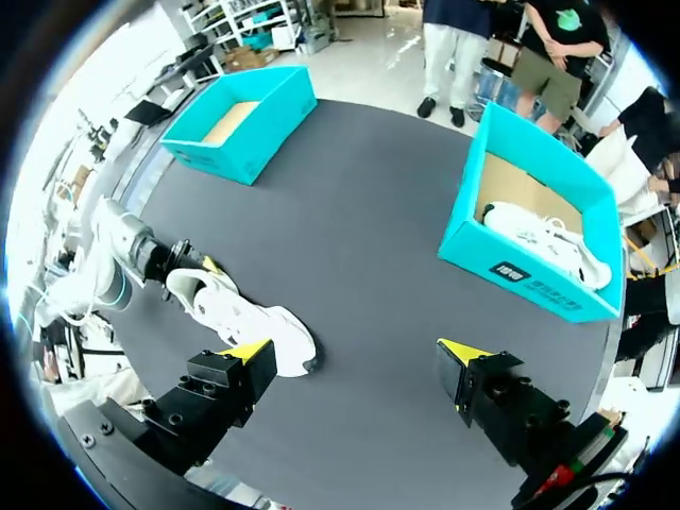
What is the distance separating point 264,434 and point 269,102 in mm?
667

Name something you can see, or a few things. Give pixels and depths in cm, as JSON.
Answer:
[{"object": "sneaker", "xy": [250, 312], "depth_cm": 29.5}]

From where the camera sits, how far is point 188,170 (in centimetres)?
50.5

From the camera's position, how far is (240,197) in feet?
1.445

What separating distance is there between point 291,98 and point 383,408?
0.660 m

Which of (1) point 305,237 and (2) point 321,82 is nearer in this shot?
(1) point 305,237

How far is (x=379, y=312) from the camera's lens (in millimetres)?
351

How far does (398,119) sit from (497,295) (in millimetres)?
449

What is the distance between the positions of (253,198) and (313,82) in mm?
2132

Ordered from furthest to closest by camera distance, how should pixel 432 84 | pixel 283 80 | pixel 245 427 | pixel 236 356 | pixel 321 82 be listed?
pixel 321 82, pixel 432 84, pixel 283 80, pixel 245 427, pixel 236 356

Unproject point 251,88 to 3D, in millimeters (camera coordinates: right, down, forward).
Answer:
(-330, -540, 483)

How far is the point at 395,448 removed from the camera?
28.5 cm

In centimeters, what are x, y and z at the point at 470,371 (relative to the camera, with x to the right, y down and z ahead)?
(4.6, 4.5, 7.5)

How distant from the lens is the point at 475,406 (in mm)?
65

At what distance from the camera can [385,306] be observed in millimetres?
353

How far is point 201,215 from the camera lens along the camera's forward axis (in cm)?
44.5

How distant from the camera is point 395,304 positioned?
1.154 ft

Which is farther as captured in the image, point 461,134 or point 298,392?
point 461,134
